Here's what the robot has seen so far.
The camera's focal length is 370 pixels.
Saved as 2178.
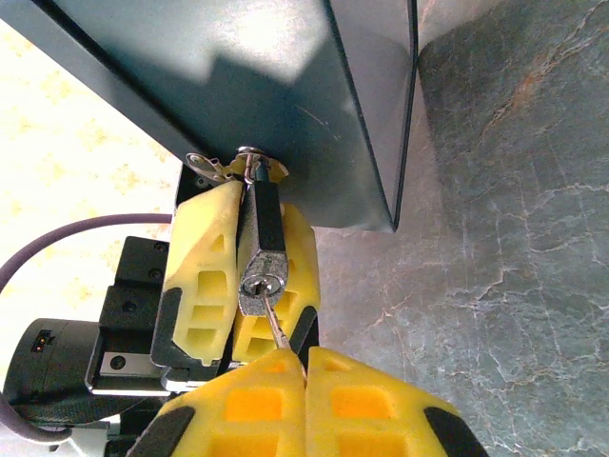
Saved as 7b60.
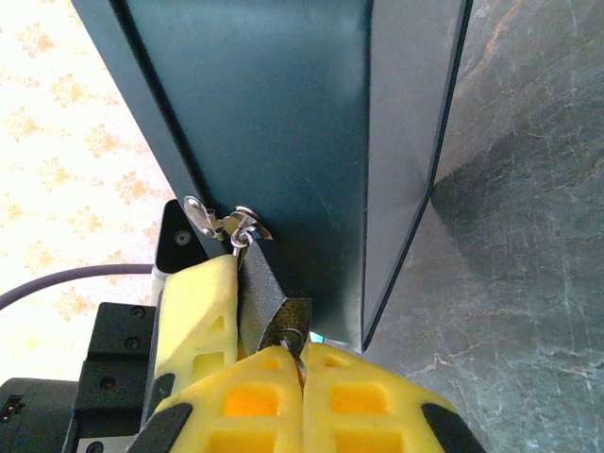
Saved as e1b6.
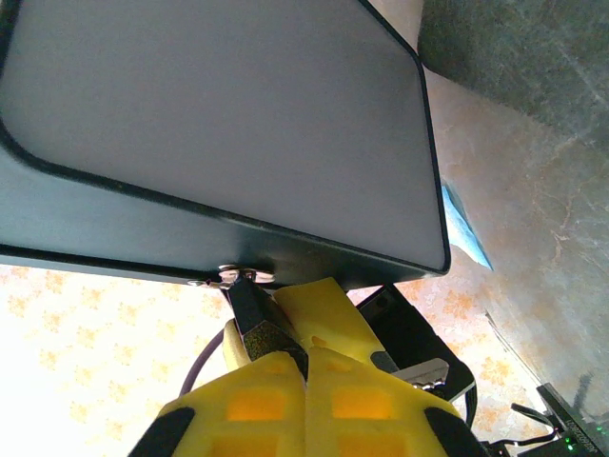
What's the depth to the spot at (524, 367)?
Around 546 mm
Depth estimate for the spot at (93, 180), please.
Around 70 mm
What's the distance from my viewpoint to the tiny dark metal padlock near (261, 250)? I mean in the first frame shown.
Around 98 mm
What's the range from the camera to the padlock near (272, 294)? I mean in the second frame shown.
Around 95 mm
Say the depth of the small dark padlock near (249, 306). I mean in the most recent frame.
Around 116 mm
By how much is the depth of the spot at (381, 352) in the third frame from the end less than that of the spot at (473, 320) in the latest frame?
424 mm
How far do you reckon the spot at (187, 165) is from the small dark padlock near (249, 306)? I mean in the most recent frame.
Around 51 mm
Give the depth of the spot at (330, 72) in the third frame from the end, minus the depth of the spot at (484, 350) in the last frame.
-574 mm
